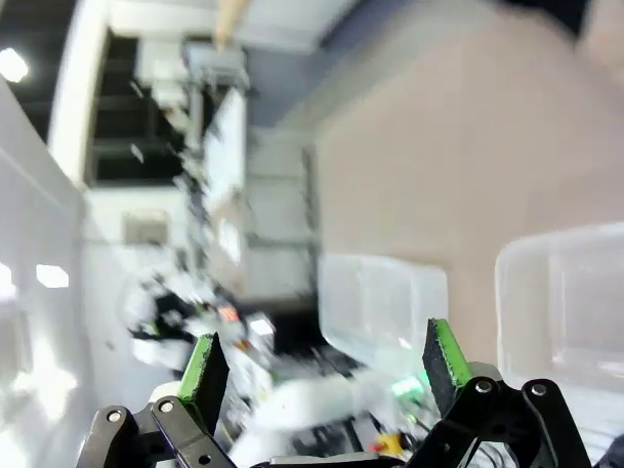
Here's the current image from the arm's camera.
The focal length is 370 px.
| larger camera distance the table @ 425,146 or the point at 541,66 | the table @ 425,146 |
